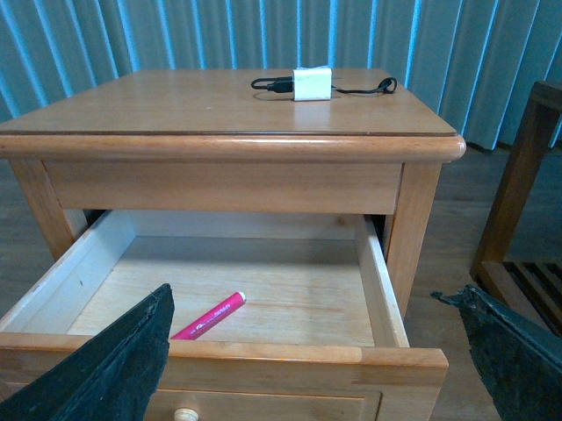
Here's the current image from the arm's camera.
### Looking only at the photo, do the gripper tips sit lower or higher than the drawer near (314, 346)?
higher

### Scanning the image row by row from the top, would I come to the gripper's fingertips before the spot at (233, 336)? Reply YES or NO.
YES

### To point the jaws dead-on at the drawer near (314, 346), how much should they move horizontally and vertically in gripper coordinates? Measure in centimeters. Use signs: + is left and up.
(-1.5, -12.9)

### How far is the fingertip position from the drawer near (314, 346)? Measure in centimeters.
15.6

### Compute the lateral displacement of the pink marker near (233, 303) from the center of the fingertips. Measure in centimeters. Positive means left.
6.5

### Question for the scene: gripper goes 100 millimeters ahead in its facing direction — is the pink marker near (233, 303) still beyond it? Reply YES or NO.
YES

